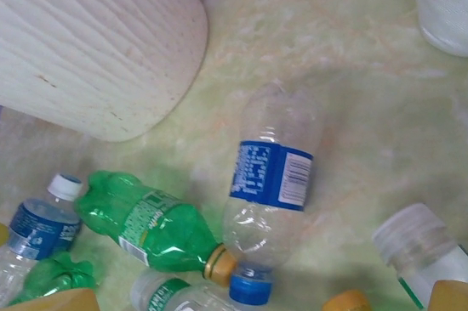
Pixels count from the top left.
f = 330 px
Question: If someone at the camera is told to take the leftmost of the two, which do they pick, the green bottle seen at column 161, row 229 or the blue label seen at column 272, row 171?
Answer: the green bottle

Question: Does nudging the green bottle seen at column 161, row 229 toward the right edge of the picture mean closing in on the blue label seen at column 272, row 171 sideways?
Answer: yes

